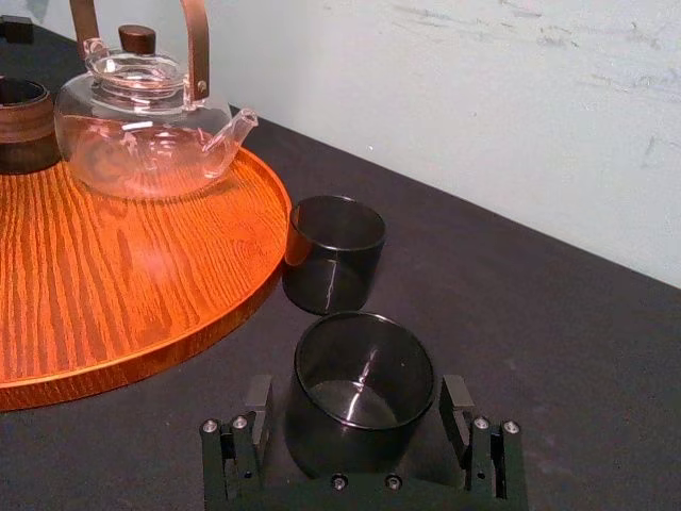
Between the spot at (510, 338) and the spot at (628, 283), how far is it? Give it in centimeters. Just the number.
16.6

Please estimate how far the spot at (447, 456) lies from the spot at (150, 389). Give it in centimeters. Just the number.
16.3

Measure how much further back the spot at (510, 338) is relative to the spot at (150, 389). Give it in centimeters. Just the number.
7.5

